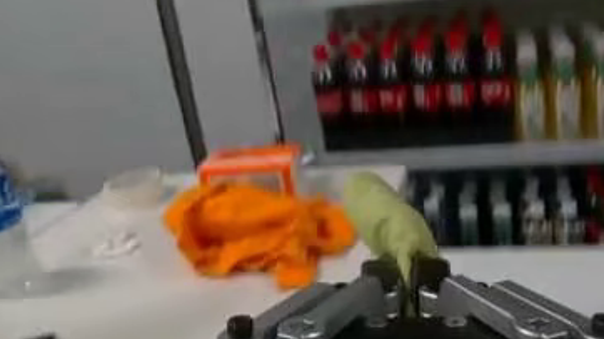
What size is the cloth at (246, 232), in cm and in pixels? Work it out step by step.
Real size ≈ 25.0 cm
Edge pixels: (163, 219), (345, 248)
Apparent size = √((345 − 163)² + (248 − 219)²) = 184 px
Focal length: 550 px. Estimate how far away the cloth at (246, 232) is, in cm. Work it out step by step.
Distance from the camera = focal length × real size ÷ apparent size = 550 × 25.0 ÷ 184 = 74.7 cm
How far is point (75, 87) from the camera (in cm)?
198.3
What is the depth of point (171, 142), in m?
1.970
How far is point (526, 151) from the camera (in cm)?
110.9
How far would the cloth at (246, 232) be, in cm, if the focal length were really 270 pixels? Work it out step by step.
Distance from the camera = focal length × real size ÷ apparent size = 270 × 25.0 ÷ 184 = 36.7 cm
